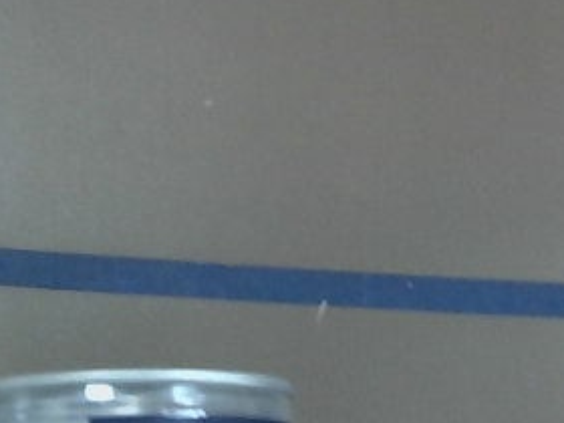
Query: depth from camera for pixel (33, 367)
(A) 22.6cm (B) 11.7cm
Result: A
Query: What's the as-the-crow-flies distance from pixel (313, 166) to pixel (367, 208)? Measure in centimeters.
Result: 1.9cm
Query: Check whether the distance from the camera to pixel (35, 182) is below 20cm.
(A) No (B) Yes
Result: A
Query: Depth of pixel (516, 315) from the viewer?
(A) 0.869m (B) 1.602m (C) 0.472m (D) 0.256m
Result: D
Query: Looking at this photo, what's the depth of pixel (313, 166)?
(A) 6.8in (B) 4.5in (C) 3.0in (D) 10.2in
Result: D
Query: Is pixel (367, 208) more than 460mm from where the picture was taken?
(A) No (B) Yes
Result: A
